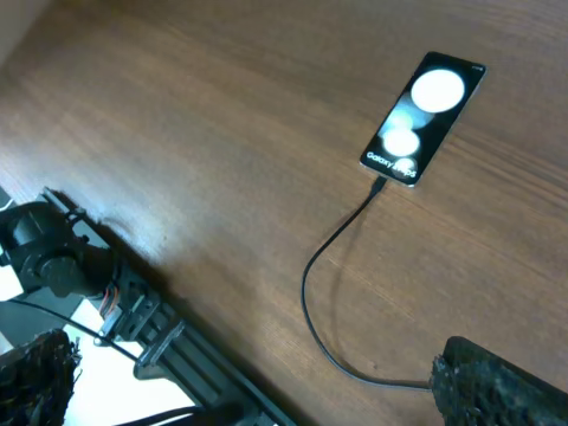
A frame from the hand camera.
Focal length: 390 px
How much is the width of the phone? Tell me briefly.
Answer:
Something like 2.7 inches.
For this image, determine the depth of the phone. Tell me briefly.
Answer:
The phone sits about 17.4 inches away.
